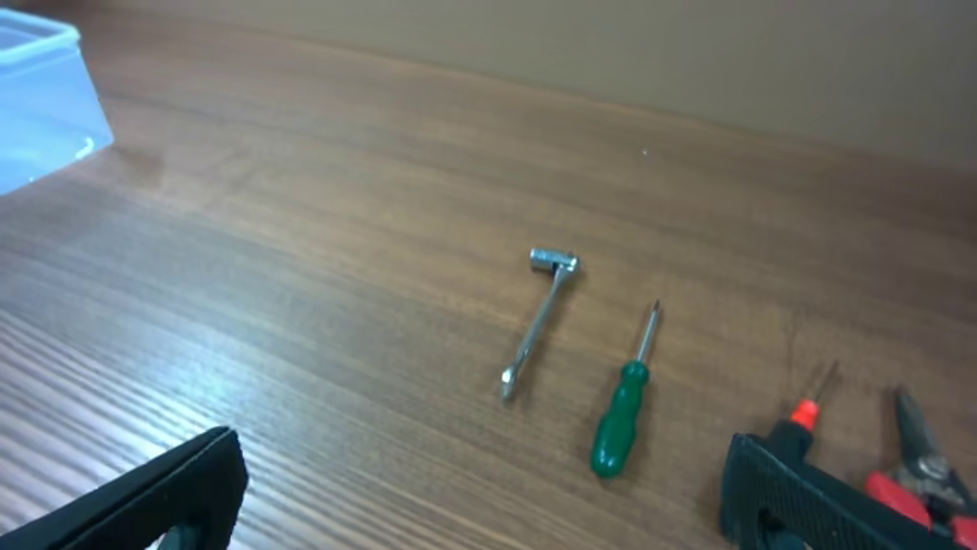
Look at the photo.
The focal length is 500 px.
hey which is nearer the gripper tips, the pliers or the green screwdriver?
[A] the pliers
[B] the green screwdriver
[B]
